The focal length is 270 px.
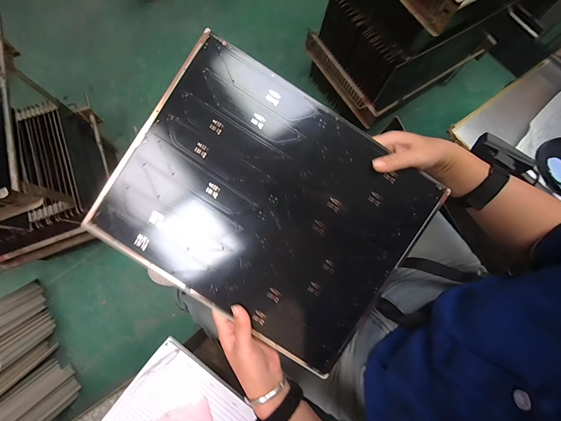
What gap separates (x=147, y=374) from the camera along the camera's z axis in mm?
419

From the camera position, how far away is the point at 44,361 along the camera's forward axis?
0.838 metres

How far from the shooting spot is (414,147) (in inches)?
13.62

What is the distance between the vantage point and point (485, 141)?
14.72 inches

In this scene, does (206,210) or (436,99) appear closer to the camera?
(206,210)

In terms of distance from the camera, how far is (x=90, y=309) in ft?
3.002

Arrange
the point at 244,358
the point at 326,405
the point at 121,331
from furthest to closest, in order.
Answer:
the point at 121,331 → the point at 326,405 → the point at 244,358

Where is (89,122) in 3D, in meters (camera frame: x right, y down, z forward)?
(-0.644, -0.297, 0.876)

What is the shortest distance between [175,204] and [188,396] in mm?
306

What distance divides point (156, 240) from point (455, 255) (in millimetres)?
517

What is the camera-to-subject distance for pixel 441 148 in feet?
1.191

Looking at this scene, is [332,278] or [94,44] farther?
[94,44]

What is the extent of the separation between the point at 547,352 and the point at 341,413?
39.7 cm

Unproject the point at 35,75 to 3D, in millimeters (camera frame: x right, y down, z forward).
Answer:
(-1005, -554, 1055)

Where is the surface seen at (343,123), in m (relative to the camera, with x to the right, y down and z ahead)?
(0.082, -0.114, 0.350)

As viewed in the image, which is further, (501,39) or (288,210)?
(501,39)

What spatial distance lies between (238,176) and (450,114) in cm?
124.7

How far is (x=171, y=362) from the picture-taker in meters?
0.424

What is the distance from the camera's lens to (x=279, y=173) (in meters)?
0.354

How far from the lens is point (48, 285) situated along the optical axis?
3.032ft

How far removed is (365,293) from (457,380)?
0.135 meters

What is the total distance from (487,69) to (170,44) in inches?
54.38

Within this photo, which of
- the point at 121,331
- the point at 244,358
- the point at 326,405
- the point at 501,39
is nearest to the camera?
the point at 244,358
